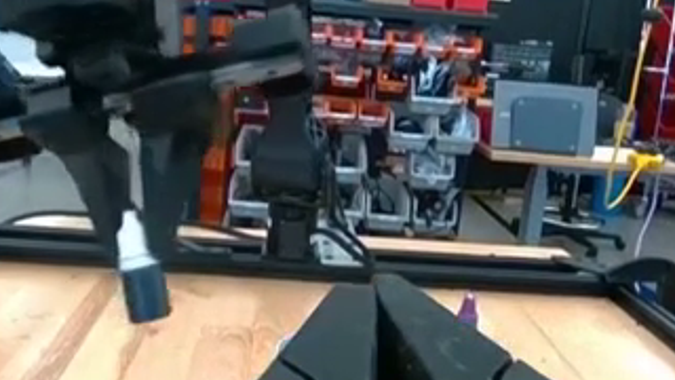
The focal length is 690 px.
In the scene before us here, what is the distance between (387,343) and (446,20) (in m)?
2.275

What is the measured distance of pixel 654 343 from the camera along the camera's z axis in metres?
0.672

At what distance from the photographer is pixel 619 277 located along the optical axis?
0.779 meters

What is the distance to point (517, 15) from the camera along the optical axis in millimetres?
4112

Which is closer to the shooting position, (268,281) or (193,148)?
(193,148)

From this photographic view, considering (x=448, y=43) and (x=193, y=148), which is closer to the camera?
(x=193, y=148)

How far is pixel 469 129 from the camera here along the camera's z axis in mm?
2297

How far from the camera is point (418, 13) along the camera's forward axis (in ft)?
7.314

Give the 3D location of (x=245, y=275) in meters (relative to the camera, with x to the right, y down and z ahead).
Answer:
(-0.101, 0.093, 0.747)

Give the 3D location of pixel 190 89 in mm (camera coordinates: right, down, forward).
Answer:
(-66, -45, 306)

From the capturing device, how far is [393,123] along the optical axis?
7.498 feet

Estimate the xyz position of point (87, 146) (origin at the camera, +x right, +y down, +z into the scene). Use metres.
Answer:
(-0.114, -0.020, 0.305)

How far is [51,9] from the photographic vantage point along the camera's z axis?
266 mm

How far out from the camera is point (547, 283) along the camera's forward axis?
782mm

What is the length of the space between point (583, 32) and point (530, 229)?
2.001 metres

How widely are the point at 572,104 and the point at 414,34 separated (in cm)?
57.0

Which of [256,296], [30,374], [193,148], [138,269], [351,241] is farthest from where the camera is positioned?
[351,241]

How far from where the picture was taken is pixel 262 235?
33.34 inches

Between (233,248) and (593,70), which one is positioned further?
(593,70)

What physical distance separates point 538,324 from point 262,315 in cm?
27.5

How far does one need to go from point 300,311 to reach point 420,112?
1.672m

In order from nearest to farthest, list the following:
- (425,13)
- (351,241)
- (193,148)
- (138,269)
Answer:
(138,269)
(193,148)
(351,241)
(425,13)

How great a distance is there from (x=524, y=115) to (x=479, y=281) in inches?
64.36
